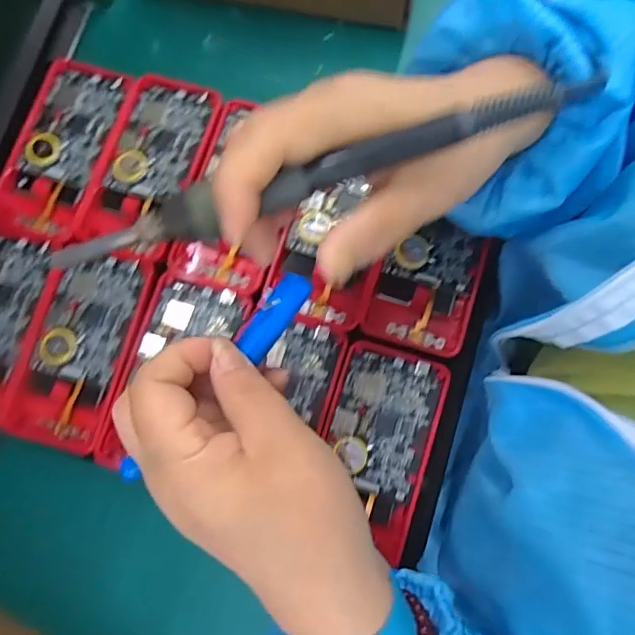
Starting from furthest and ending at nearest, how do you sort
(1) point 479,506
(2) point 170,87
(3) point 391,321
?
(2) point 170,87
(3) point 391,321
(1) point 479,506

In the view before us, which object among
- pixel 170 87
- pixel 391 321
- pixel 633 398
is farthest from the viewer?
pixel 170 87

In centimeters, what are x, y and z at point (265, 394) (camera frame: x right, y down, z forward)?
(-2.1, 3.0, 19.8)

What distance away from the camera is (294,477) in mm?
175

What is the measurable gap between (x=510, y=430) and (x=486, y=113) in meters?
0.136

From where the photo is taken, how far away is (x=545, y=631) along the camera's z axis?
0.675 ft

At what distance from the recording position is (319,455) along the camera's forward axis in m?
0.187

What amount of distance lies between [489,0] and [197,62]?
8.99 inches

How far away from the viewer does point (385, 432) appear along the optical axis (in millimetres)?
297

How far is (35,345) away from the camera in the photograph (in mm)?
317

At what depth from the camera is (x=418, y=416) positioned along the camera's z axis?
0.298 meters

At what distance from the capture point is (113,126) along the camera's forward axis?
0.343 m

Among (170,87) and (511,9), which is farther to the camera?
(170,87)

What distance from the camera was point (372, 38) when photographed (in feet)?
1.183

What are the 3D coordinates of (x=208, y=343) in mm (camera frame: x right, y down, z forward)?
(-45, 11, 206)

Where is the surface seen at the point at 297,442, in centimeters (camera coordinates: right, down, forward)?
(-0.8, 4.6, 18.7)

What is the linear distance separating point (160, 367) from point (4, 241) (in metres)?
0.216

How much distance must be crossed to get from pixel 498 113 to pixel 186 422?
0.506 ft

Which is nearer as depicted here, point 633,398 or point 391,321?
point 633,398

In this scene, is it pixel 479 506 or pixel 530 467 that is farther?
pixel 479 506

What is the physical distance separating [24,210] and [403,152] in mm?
274

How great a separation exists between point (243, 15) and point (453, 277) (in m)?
0.249

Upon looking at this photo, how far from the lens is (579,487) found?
197mm
